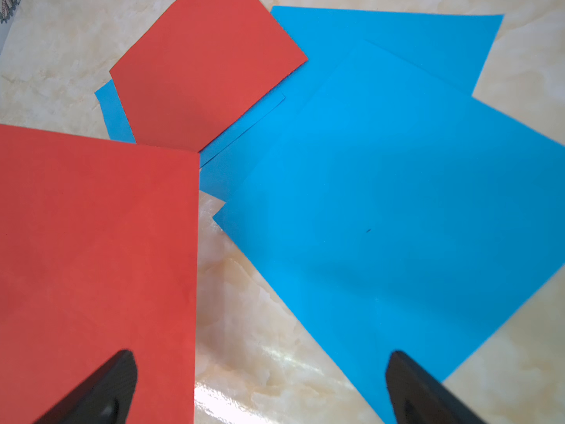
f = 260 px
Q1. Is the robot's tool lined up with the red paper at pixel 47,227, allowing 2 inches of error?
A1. Nope

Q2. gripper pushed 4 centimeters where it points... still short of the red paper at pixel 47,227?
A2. Yep

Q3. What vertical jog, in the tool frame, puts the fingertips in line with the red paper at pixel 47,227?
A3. Up 2.3 centimeters

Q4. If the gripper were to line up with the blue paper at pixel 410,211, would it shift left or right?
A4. Right

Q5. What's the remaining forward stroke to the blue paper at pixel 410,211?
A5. 10.3 centimeters

